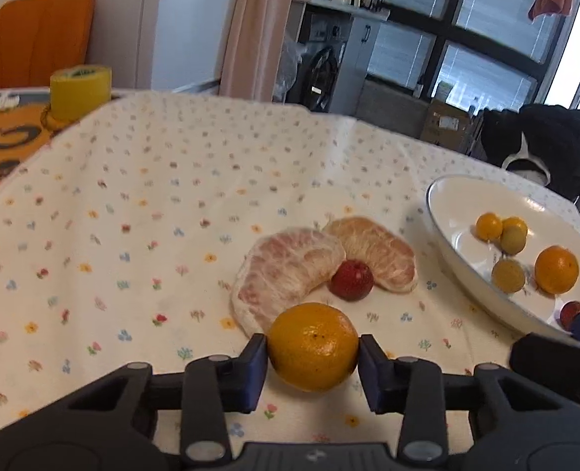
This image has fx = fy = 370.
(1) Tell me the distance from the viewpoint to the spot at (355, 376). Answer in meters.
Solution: 0.178 m
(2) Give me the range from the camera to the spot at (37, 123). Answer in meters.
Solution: 0.352 m
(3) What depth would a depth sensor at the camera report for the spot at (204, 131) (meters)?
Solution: 0.379 m
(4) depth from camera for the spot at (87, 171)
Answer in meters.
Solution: 0.253 m
